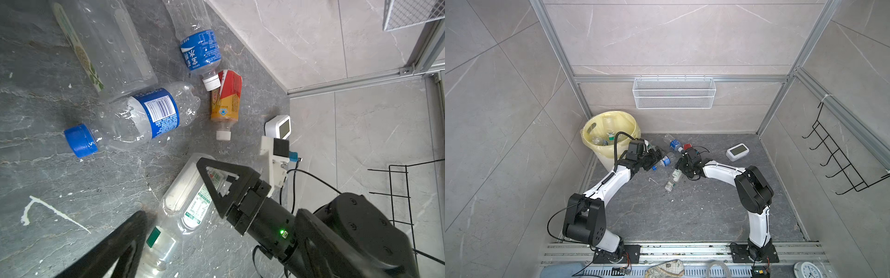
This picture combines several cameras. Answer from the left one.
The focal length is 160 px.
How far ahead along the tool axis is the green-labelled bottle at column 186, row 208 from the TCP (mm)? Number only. 103
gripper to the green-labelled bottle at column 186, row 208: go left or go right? left
